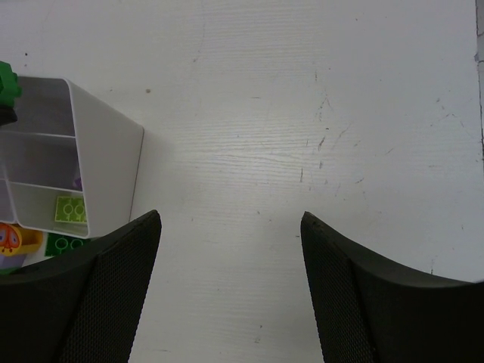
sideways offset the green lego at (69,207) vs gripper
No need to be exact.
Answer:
Around 0.21 meters left.
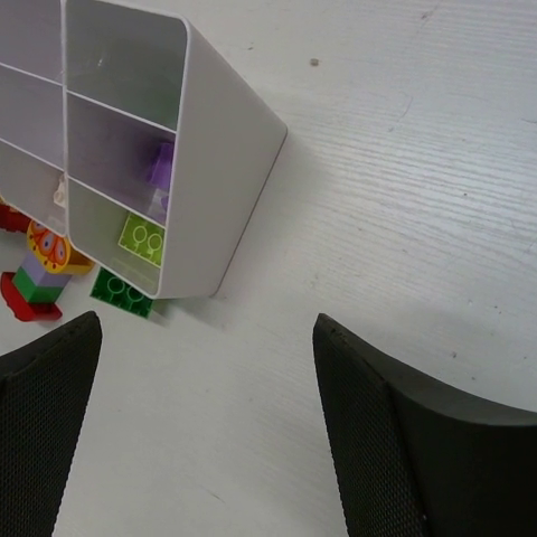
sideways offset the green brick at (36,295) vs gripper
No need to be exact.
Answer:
Around 0.17 meters left.
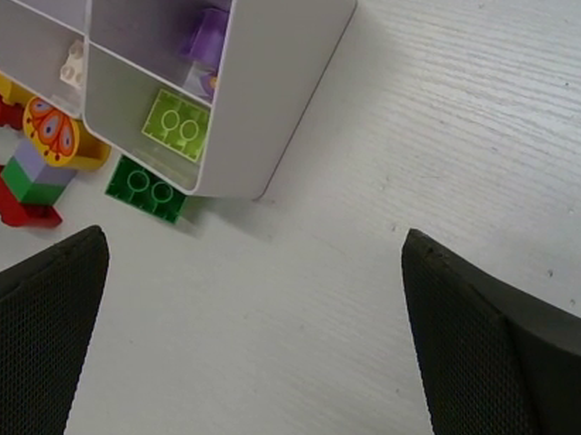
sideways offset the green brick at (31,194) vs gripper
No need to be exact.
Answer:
Around 0.17 meters left.
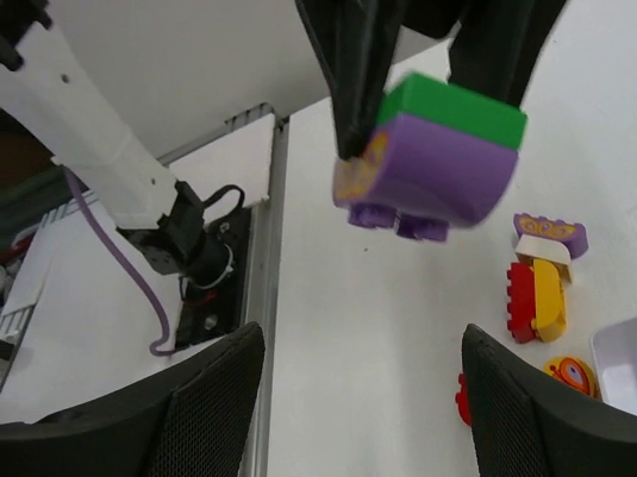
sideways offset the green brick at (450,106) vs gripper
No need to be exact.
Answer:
Around 0.02 meters right.
